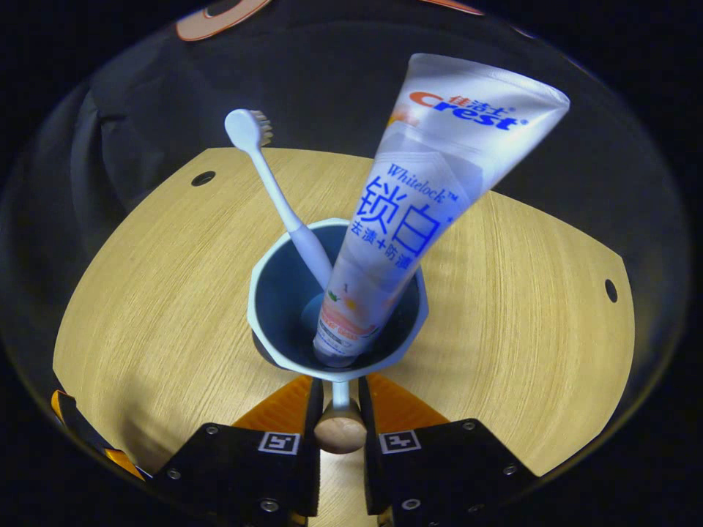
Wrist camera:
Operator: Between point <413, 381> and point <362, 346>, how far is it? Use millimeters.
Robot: I get 115 millimeters.
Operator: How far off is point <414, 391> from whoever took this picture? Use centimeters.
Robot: The depth is 17.0 centimeters.
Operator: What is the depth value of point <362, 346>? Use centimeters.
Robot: It's 10.3 centimeters away.
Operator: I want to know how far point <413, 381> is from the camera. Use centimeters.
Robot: Looks like 17.6 centimeters.
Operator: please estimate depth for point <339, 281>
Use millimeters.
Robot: Somewhere near 85 millimeters.
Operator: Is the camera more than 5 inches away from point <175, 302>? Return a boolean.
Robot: true
